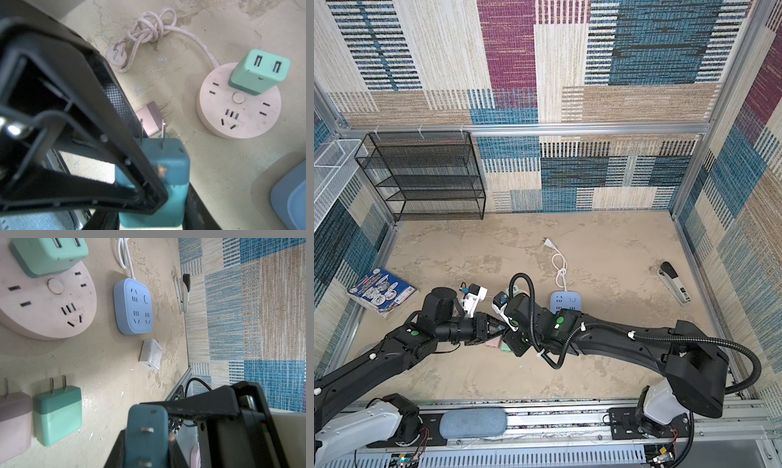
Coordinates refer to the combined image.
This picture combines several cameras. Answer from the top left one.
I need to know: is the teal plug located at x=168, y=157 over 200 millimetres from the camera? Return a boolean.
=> false
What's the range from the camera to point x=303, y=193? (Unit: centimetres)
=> around 14.7 centimetres
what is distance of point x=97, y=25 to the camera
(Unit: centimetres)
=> around 27.3 centimetres
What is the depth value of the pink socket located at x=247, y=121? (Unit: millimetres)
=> around 169 millimetres
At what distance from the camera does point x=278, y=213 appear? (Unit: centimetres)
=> around 16.4 centimetres
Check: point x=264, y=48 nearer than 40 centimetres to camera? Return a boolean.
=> true
